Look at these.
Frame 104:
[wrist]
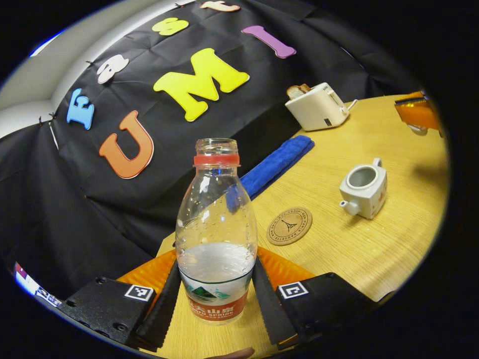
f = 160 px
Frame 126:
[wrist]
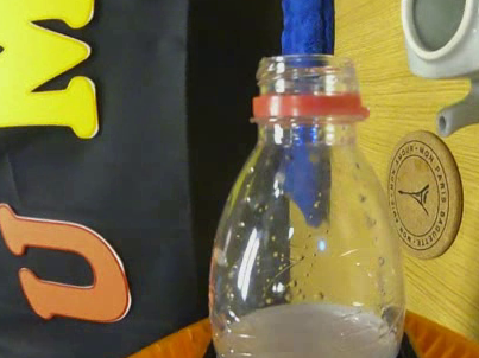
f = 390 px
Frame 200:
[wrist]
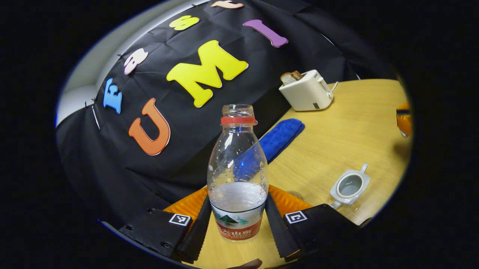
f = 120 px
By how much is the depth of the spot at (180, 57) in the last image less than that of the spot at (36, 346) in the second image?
24.7 cm.
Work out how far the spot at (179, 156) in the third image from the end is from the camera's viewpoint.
About 60.4 cm.
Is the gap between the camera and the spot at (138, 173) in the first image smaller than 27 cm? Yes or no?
No.
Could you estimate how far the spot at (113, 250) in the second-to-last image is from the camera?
About 67.9 cm.
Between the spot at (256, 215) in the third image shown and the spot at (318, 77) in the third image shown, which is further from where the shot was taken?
The spot at (318, 77) in the third image shown.
